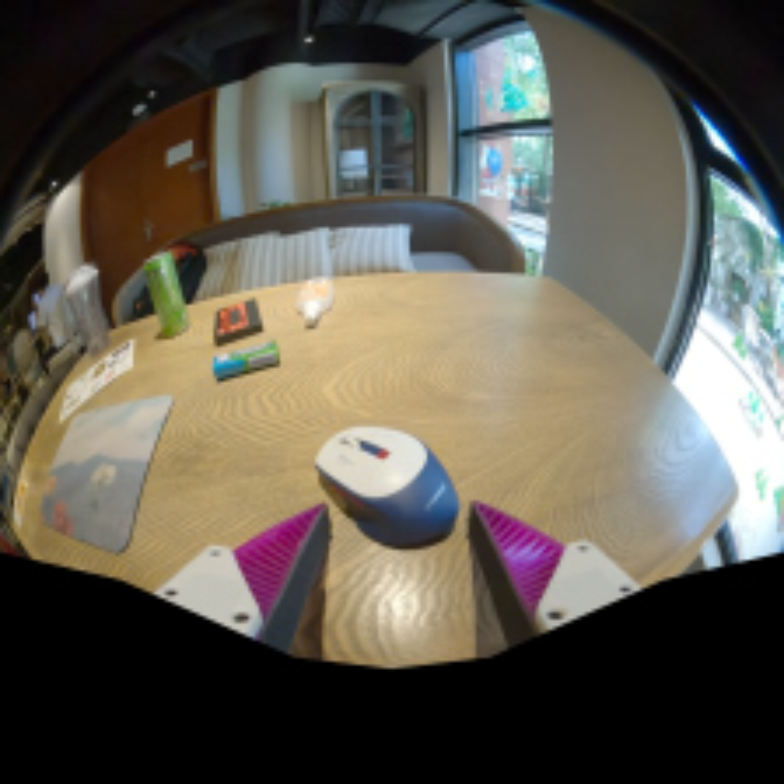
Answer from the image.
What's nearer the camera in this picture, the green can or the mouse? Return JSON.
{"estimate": "mouse"}

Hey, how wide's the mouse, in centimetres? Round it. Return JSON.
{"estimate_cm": 6}

